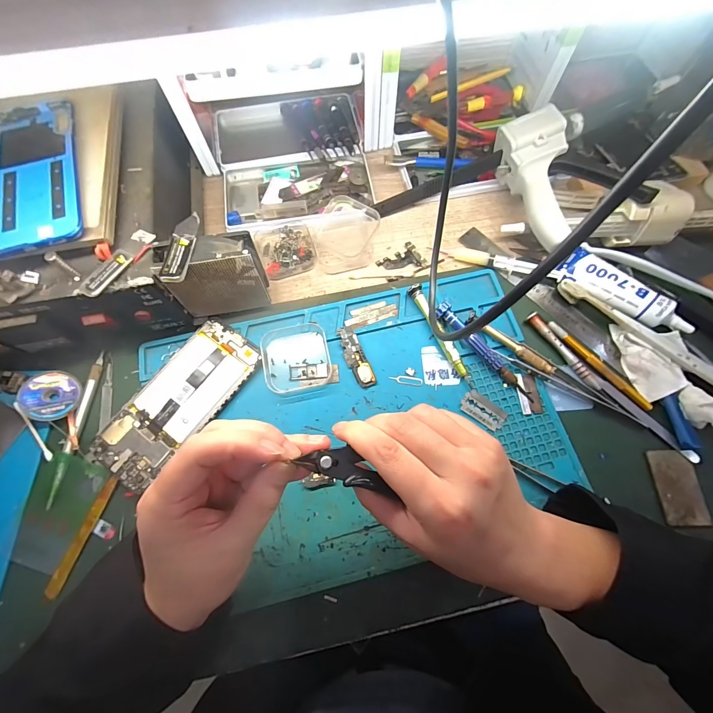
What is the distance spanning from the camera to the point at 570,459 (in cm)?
29.5

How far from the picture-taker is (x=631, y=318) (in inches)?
12.70

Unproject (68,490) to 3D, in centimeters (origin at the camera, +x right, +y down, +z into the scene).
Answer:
(-25.4, 11.8, 28.9)

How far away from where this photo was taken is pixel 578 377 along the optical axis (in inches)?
12.53

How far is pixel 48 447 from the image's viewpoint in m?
0.299

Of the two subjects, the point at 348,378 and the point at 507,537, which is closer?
the point at 507,537

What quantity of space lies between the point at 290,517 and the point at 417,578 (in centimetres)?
11.5

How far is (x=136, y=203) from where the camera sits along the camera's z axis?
29.4cm

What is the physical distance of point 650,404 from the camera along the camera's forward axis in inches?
12.13

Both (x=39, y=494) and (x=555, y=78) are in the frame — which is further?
(x=555, y=78)

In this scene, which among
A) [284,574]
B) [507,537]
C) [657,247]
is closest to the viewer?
[507,537]

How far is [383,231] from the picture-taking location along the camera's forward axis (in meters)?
0.390

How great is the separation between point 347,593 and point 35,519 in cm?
27.4

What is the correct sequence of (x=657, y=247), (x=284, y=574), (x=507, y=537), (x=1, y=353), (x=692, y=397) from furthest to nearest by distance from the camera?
1. (x=657, y=247)
2. (x=1, y=353)
3. (x=692, y=397)
4. (x=284, y=574)
5. (x=507, y=537)

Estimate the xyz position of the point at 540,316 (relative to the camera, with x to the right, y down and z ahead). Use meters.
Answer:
(0.192, -0.042, 0.342)

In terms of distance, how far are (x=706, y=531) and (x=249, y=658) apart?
37.6cm

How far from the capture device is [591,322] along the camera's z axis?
0.344m

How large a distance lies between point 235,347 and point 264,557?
0.616 ft

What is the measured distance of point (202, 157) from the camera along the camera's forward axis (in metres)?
0.388

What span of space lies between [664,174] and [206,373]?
55.7 cm

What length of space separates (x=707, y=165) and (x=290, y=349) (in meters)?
0.544

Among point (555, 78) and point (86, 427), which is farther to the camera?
point (555, 78)

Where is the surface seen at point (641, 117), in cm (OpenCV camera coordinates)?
(37.0, -31.0, 42.5)
